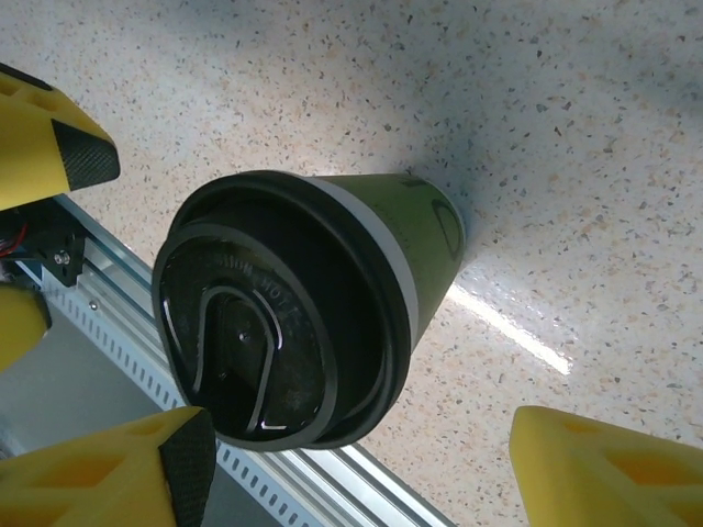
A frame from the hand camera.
- Could you figure out which of the black lid located at x=258, y=335 and the spot at pixel x=669, y=227 is farther away?
- The farther one is the spot at pixel x=669, y=227.
- In this image, which is closer: the spot at pixel x=168, y=371 or the spot at pixel x=175, y=208?
- It looks like the spot at pixel x=175, y=208 is nearer.
- Is the spot at pixel x=327, y=293 nearer to the camera than the spot at pixel x=20, y=75, or the other way round?
- The spot at pixel x=327, y=293 is nearer.
